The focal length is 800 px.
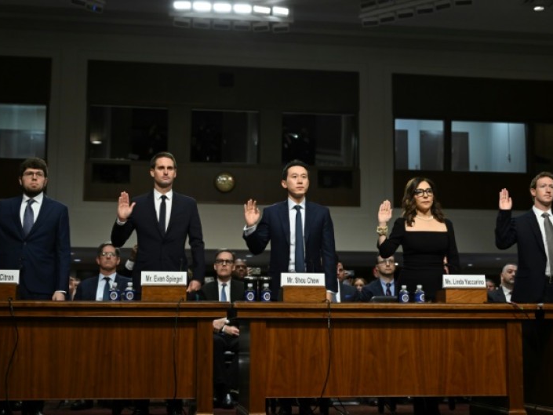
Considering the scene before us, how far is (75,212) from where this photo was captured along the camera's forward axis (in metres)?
11.7

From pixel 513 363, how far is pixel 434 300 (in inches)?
22.1

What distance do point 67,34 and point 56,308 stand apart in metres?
8.84

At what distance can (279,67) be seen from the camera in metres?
12.3

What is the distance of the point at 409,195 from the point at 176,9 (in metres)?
6.27

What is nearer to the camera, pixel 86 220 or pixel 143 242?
pixel 143 242

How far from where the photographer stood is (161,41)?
39.6 ft

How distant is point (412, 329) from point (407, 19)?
840 cm

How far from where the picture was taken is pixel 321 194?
12182 millimetres

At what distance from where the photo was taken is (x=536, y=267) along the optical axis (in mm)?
4687

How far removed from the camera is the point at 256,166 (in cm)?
1213

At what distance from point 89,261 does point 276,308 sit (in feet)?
32.6

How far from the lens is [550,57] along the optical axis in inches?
499

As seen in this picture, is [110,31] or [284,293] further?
[110,31]

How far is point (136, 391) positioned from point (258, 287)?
3.12ft

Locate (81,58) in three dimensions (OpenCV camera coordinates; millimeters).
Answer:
(-2905, -2218, 11917)

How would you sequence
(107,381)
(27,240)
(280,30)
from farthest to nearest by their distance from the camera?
(280,30) → (27,240) → (107,381)

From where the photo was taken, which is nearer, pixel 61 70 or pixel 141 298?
pixel 141 298

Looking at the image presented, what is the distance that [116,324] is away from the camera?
3942 millimetres

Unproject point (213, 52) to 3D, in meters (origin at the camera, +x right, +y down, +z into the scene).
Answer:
(-0.95, -2.35, 12.11)

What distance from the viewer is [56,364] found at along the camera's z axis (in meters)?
3.88

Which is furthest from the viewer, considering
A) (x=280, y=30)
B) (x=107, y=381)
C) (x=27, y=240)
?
(x=280, y=30)

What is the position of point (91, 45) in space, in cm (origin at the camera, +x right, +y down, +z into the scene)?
(-276, -242, 1195)
